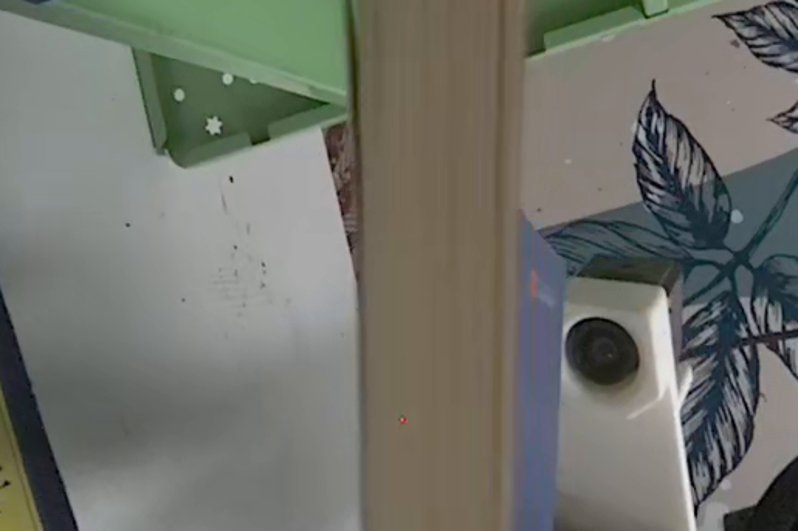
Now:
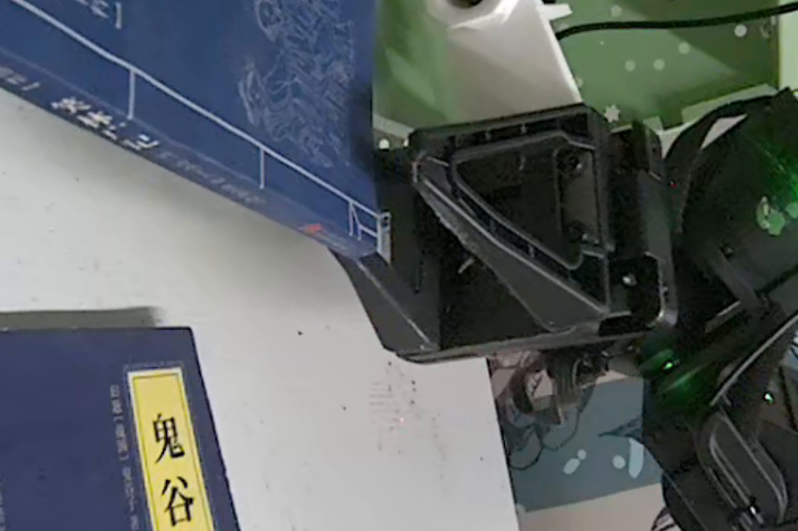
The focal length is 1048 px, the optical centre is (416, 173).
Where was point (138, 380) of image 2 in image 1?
out of view
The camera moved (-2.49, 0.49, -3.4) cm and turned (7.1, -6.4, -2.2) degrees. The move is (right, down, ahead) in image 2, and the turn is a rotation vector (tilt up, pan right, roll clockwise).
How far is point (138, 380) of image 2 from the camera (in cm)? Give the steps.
In image 1: out of view, so can't triangulate
Depth: about 39.0 cm
